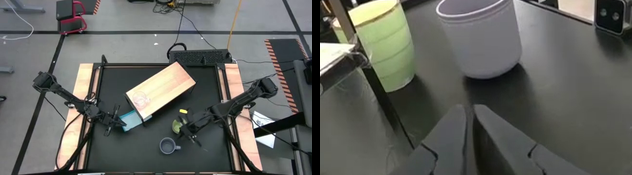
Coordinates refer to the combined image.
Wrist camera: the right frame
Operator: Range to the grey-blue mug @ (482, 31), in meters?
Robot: 0.324
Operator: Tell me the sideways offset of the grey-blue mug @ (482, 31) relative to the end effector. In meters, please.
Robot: right: 0.032
